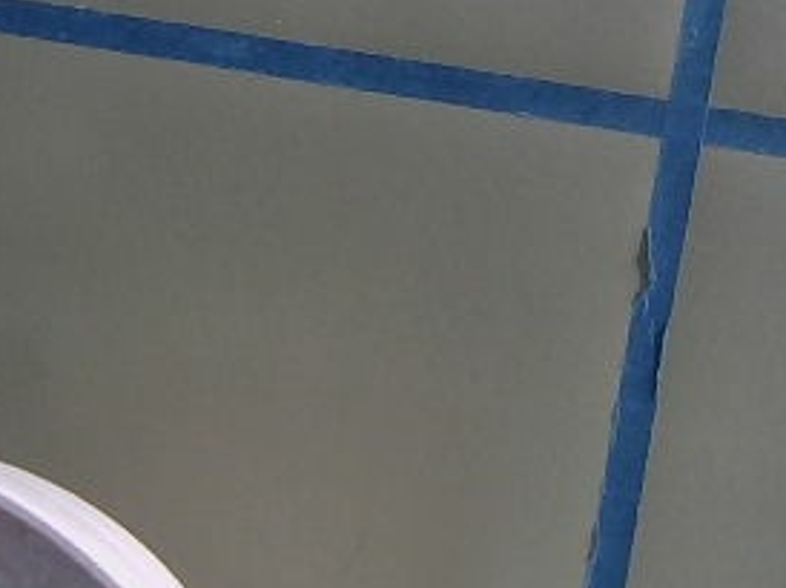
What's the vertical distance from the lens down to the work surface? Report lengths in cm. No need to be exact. 34 centimetres
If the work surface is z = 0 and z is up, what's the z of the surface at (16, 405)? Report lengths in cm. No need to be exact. 0 centimetres
